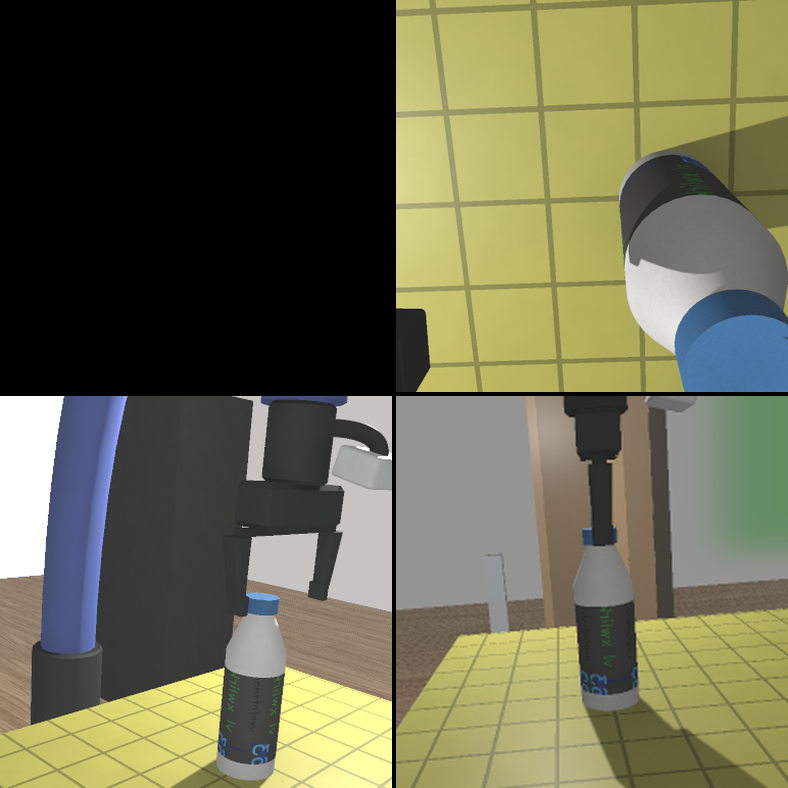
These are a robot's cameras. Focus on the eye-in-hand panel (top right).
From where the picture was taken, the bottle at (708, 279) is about 128 millimeters away.
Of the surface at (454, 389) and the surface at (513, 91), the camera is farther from the surface at (454, 389).
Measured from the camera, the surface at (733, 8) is 237 millimeters away.
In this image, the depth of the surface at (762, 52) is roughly 242 millimeters.
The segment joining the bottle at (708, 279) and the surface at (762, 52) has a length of 157 millimeters.
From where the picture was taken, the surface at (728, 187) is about 260 millimeters away.
